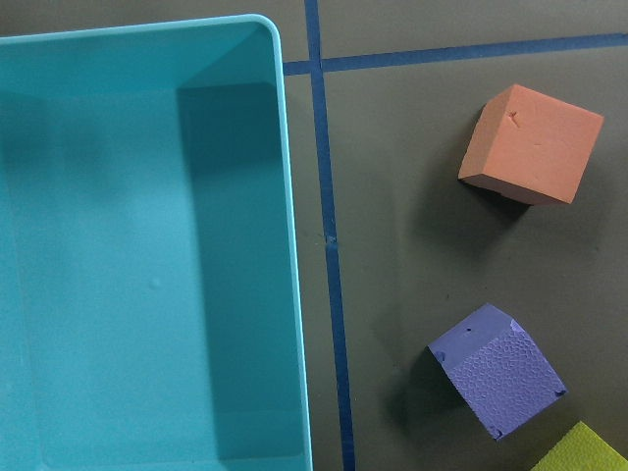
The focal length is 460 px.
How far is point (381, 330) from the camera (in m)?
0.367
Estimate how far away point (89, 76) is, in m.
0.314
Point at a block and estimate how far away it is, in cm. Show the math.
Position in the image: (531, 146)
Edges: (476, 127), (584, 168)
Size in pixels = √((584 - 476)² + (168 - 127)²) = 116 px
True size ≈ 7.9 cm
Distance = focal length · true size / size in pixels = 460 · 7.9 / 116 = 31.3 cm
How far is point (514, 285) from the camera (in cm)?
36.2
